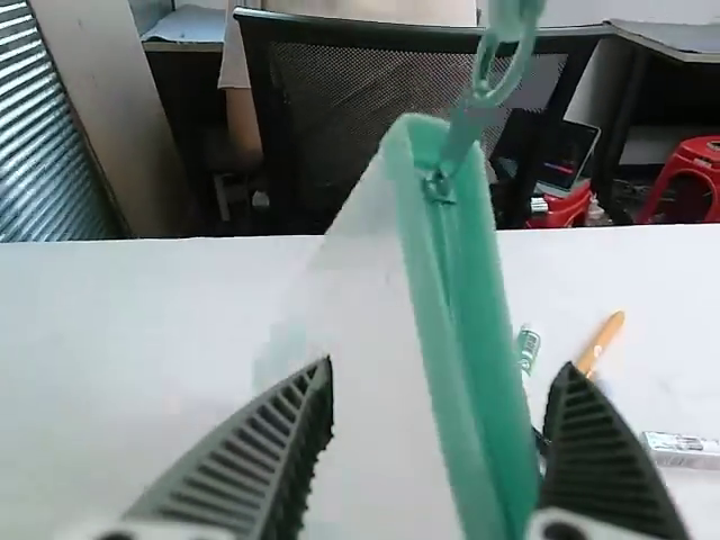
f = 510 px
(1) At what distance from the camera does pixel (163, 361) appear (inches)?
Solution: around 15.7 inches
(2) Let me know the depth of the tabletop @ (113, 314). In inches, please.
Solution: around 17.3 inches
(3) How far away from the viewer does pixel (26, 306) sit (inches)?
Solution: around 17.5 inches
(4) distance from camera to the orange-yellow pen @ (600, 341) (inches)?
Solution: around 16.7 inches
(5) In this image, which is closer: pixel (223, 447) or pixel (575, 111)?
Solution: pixel (223, 447)
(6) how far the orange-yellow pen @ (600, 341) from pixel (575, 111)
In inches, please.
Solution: around 84.3 inches
